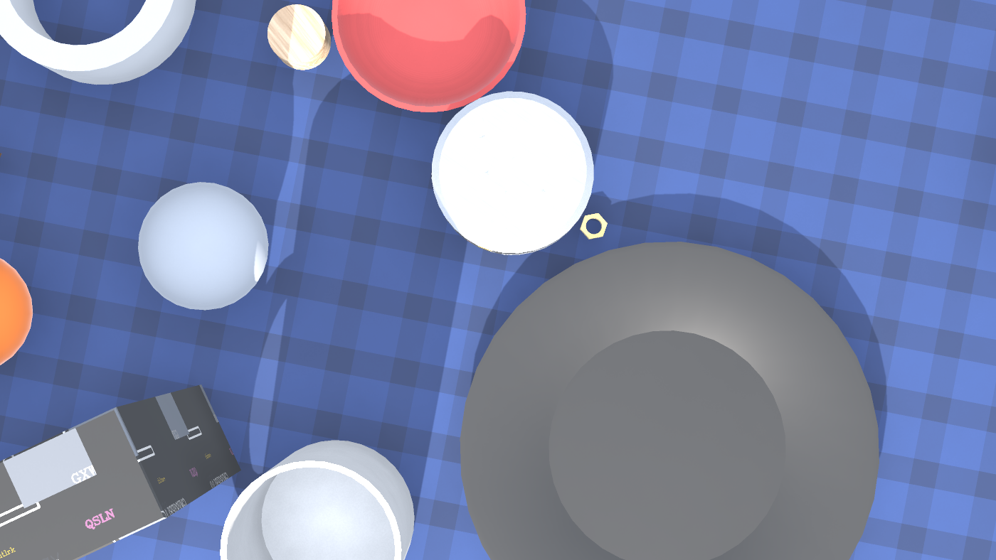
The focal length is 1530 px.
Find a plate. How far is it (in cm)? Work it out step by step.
Position in the image: (669, 417)
Edges: (466, 400), (871, 400)
Size in the image = 871 - 466 = 405 px
Physical size: about 21.6 cm
Depth = focal length * physical size / size in the image = 1530 * 21.6 / 405 = 81.6 cm
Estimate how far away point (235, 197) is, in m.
0.785
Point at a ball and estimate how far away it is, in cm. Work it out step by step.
Position in the image: (203, 246)
Edges: (138, 245), (267, 245)
Size in the image = 267 - 138 = 129 px
Physical size: about 6.5 cm
Depth = focal length * physical size / size in the image = 1530 * 6.5 / 129 = 77.1 cm
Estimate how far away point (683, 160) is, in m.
0.831
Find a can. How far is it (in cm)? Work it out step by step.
Position in the image: (512, 173)
Edges: (512, 92), (512, 254)
Size in the image = 254 - 92 = 162 px
Physical size: about 8.5 cm
Depth = focal length * physical size / size in the image = 1530 * 8.5 / 162 = 80.3 cm
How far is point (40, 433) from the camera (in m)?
0.829
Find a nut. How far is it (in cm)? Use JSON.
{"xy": [593, 217], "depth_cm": 82.4}
